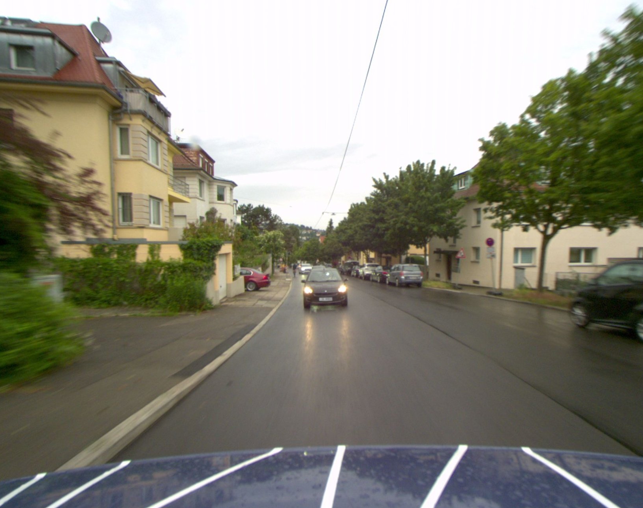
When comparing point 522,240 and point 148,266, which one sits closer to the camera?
point 148,266

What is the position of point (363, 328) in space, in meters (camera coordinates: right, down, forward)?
(1.12, 1.93, 9.17)

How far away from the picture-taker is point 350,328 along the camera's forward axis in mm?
9170

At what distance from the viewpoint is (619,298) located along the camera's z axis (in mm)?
6532

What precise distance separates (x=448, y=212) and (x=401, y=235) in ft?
13.8

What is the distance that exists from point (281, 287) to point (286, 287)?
37 cm

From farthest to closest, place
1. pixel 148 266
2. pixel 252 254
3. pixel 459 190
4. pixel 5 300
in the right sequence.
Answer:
pixel 252 254, pixel 459 190, pixel 148 266, pixel 5 300

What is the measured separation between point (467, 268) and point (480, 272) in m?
1.79

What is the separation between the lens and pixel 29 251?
19.9ft

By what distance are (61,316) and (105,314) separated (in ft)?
25.9

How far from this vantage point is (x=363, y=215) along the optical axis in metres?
40.2

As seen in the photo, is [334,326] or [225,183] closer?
[334,326]

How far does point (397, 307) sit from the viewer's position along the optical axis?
1308cm

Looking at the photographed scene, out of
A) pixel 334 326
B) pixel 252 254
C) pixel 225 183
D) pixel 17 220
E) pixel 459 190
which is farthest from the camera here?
pixel 252 254

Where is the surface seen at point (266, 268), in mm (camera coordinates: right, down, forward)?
(-5138, 1414, 34255)

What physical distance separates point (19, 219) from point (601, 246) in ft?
102

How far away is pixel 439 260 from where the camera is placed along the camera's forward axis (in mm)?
33154

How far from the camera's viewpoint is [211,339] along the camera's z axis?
8259 mm

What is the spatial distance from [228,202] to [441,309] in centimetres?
2668

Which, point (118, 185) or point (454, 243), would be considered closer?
point (118, 185)

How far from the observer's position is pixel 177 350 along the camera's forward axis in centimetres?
711

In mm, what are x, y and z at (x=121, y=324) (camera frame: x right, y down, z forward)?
(-5830, 2063, 10854)

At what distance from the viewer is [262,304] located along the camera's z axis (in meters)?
15.5
